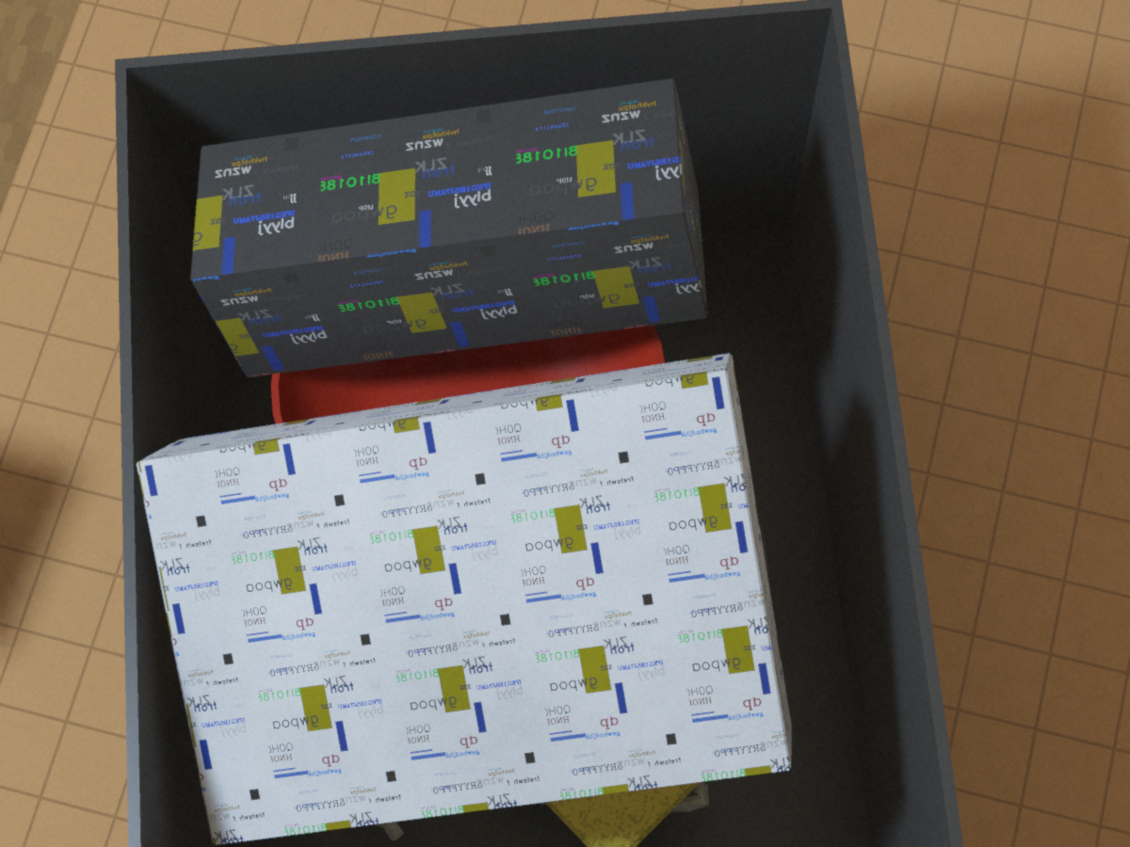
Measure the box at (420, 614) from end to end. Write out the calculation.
Actual span ≈ 22.7 cm
Opposite edges: (175, 653), (763, 560)
Apparent span = √((763 - 175)² + (653 - 560)²) = 595 px
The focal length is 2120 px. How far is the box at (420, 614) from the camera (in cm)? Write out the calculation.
Depth = focal length × actual span / apparent span = 2120 × 22.7 / 595 = 80.9 cm
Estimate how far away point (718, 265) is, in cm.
107.2
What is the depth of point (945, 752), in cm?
77.3
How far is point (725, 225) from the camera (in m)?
1.072
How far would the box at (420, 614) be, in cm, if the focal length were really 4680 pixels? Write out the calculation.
Depth = focal length × actual span / apparent span = 4680 × 22.7 / 595 = 178.5 cm
